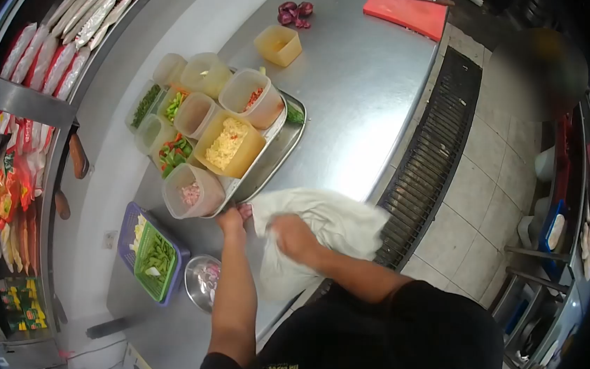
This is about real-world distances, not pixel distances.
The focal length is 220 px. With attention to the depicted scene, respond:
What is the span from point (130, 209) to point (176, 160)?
40.4 centimetres

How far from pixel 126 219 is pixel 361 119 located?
34.48 inches

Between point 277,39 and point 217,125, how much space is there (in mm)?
361

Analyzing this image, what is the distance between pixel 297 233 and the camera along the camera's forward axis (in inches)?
18.78

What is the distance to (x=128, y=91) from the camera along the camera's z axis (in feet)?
1.635

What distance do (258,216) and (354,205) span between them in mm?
248

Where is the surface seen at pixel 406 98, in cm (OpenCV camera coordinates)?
(32.2, -24.4, 52.0)

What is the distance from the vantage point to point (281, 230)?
485 millimetres

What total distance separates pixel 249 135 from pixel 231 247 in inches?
9.59

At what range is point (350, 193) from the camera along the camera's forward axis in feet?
1.769

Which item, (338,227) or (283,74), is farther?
(283,74)

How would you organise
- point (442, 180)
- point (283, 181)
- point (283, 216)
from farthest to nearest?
point (442, 180), point (283, 181), point (283, 216)

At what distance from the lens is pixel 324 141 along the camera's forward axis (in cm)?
56.7

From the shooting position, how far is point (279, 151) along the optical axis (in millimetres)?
585

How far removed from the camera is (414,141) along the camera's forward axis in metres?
1.294

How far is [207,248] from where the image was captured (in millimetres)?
614

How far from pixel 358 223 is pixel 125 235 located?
0.835 meters

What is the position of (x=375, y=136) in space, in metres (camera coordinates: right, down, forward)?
(0.213, -0.126, 0.531)

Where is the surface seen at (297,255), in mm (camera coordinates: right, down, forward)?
(6, 158, 466)

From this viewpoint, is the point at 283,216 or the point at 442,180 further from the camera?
the point at 442,180

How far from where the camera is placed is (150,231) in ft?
1.949

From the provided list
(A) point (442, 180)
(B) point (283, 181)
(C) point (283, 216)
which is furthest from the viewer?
(A) point (442, 180)

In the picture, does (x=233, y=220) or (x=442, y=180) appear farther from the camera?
(x=442, y=180)
